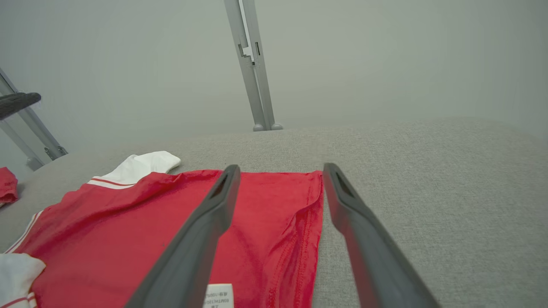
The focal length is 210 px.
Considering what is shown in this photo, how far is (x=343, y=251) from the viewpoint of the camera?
0.659 feet

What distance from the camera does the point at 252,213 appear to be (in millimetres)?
250

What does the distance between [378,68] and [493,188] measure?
0.459 m

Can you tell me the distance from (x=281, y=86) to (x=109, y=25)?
57.3 centimetres

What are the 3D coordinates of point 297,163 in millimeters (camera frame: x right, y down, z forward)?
(36, 16, 321)

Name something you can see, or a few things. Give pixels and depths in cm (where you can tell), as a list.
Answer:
- hem [314, 222]: 22.5 cm
- garment [128, 231]: 25.8 cm
- red cloth [8, 185]

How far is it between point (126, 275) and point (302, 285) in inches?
7.15

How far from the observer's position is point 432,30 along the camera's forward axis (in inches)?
20.58

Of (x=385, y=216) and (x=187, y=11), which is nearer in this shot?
(x=385, y=216)

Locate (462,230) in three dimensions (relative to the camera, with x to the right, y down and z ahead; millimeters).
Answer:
(183, 76, 200)

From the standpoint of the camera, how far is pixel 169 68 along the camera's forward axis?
27.14 inches

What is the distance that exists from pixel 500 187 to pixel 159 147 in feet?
1.814

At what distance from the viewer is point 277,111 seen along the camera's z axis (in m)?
0.721

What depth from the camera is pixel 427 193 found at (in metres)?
0.242

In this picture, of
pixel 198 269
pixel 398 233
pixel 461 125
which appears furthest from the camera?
pixel 461 125

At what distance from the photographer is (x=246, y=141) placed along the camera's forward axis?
41.8cm

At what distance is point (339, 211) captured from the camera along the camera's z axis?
0.275 feet

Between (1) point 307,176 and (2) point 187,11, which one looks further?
(2) point 187,11
